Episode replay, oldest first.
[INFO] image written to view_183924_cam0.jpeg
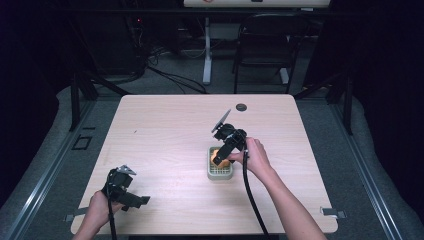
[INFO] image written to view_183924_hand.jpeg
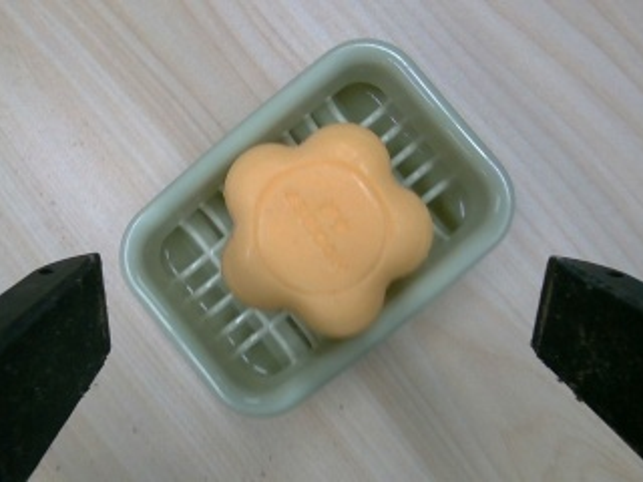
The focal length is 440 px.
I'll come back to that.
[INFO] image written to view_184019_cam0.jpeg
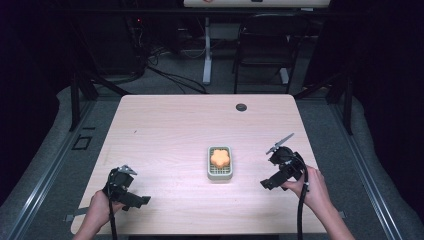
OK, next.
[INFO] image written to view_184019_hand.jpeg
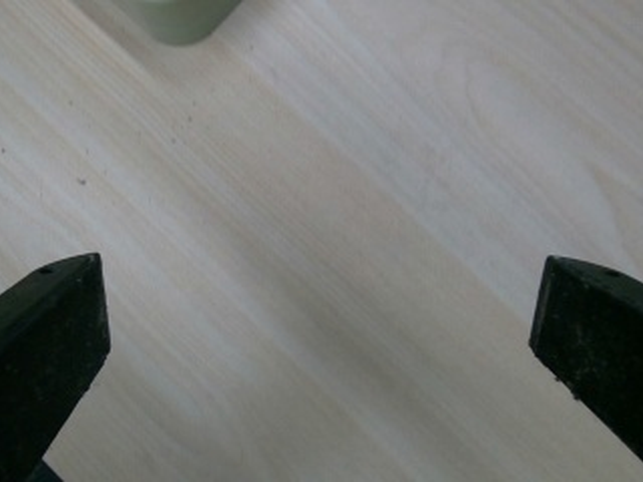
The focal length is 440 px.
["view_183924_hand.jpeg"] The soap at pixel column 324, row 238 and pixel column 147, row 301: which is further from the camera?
Pixel column 147, row 301.
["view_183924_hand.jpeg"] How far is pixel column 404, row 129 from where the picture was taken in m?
0.161 m.
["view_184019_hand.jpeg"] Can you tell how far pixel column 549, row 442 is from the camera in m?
0.193 m.
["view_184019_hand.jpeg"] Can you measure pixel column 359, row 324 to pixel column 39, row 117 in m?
0.173 m.
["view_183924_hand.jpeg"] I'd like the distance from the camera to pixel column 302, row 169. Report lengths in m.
0.124 m.
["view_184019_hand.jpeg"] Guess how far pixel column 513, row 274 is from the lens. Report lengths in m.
0.196 m.
